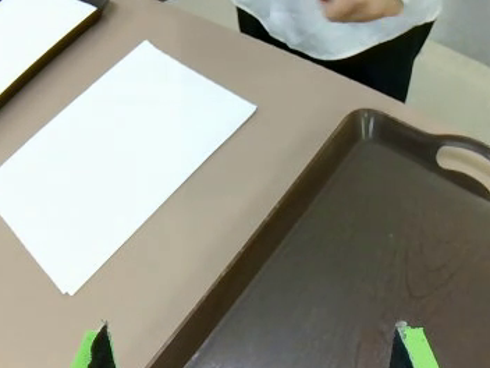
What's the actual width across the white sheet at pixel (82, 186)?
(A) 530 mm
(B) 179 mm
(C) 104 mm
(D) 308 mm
(D) 308 mm
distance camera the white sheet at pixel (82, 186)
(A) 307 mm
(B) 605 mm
(B) 605 mm
